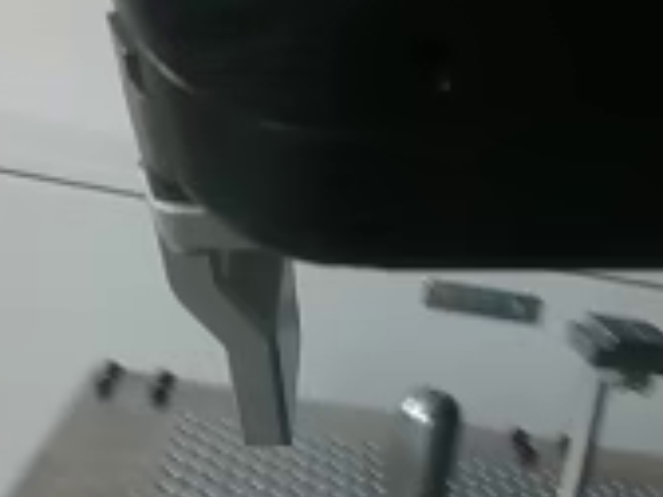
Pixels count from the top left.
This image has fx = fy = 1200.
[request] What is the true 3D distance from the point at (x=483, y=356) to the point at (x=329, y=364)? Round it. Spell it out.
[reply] Six inches
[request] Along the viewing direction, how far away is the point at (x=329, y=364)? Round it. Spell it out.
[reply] Forty-six inches
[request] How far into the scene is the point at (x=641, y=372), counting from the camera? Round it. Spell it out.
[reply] Nineteen inches
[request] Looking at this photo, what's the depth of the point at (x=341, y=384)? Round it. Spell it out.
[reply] Forty-six inches
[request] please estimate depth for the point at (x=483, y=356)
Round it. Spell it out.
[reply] Forty-six inches
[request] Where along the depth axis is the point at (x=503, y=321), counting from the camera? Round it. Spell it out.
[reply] Forty-five inches
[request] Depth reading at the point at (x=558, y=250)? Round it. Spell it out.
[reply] Four inches
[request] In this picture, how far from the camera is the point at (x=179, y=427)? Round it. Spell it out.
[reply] Twenty-five inches
